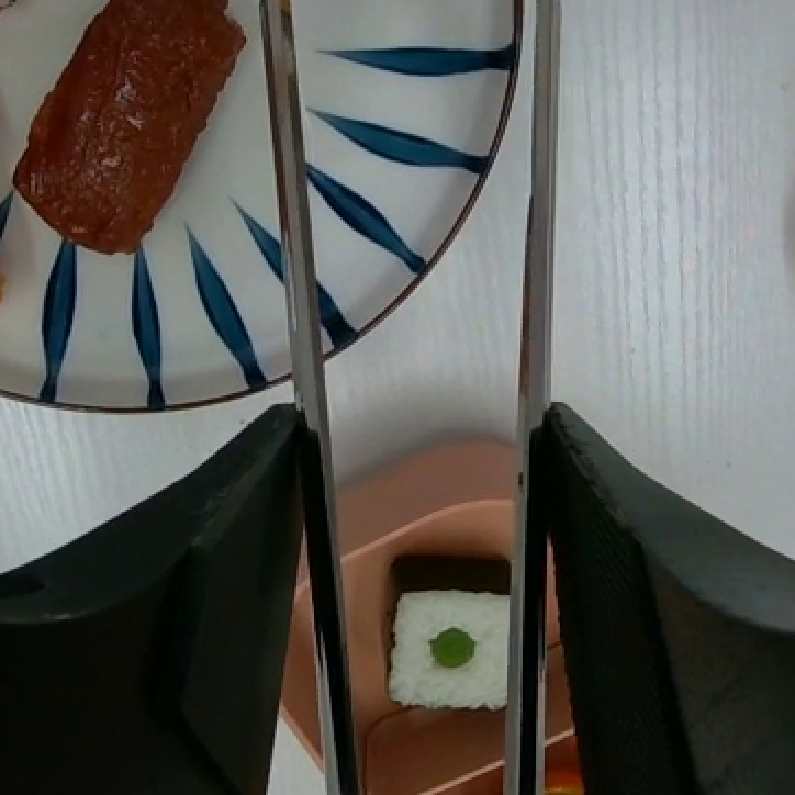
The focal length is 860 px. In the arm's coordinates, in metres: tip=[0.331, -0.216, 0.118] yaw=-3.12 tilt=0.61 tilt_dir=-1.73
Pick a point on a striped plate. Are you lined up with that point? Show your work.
Striped plate: at (409, 5)
Spot straight below the gripper: (380, 298)
Gap right in the picture ~ 0.009 m
Gap up in the picture ~ 0.076 m
Picture right, in the arm's axes = (cos(yaw), sin(yaw)) = (cos(-3.12), sin(-3.12)) = (-1.000, -0.022)
Picture up, in the arm's axes = (-sin(yaw), cos(yaw)) = (0.022, -1.000)
Move = gap right * picture right + gap up * picture up = 0.009 * (-1.000, -0.022) + 0.076 * (0.022, -1.000) = (-0.007, -0.076) m
Goal = tip + move = (0.331, -0.216) + (-0.007, -0.076) = (0.324, -0.292) m
Length of the move = sqrt((-0.007)**2 + (-0.076)**2) = 0.076 m
Lined up (within 0.02 m)? 0.076 >= 0.02, so no
